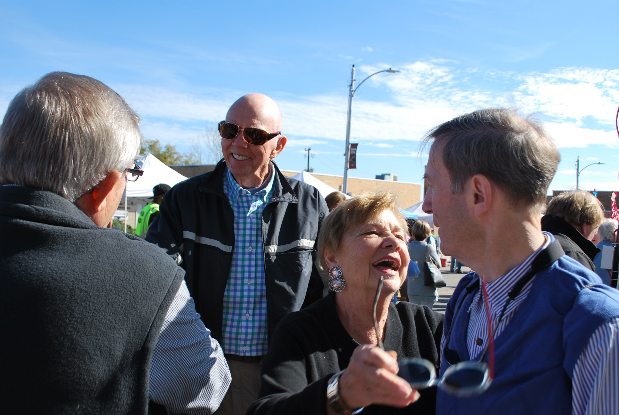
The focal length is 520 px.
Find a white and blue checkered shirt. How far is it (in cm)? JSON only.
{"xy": [246, 273], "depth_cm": 138.8}
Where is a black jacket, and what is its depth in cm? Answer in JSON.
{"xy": [214, 243], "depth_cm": 138.3}
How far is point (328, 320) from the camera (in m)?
1.124
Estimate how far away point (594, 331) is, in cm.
74.5
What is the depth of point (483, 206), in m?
0.883
